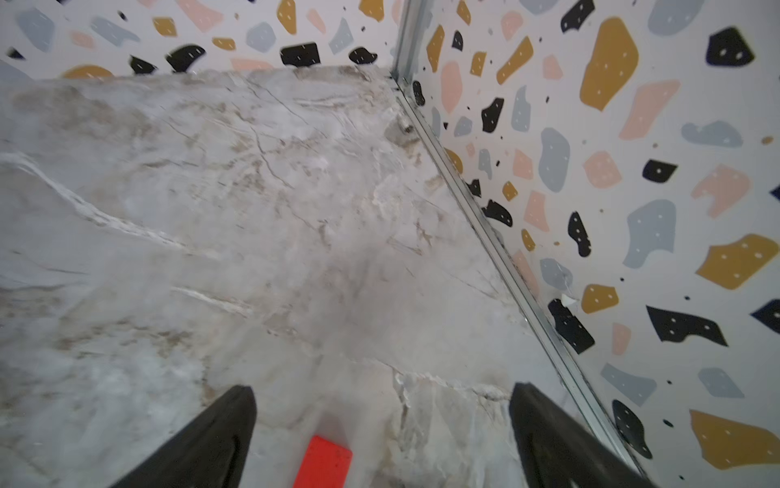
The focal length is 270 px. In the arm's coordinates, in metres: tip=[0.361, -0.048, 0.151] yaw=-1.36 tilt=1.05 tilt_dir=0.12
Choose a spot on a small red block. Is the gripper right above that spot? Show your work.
Small red block: at (323, 462)
Where the gripper would land: (356, 418)
Error right in the picture ≈ -0.022 m
Error up in the picture ≈ -0.024 m
Picture right, in the arm's axes = (cos(yaw), sin(yaw)) = (cos(-1.36), sin(-1.36)) = (0.209, -0.978)
Picture up, in the arm's axes = (-sin(yaw), cos(yaw)) = (0.978, 0.209)
Move = error right × picture right + error up × picture up = -0.022 × (0.209, -0.978) + (-0.024) × (0.978, 0.209) = (-0.028, 0.016) m
Goal = tip + move = (0.361, -0.048) + (-0.028, 0.016) = (0.333, -0.032) m
Distance to move = √((-0.028)² + 0.016²) = 0.032 m
Lined up (within 0.02 m)? 0.032 ≥ 0.02, so no
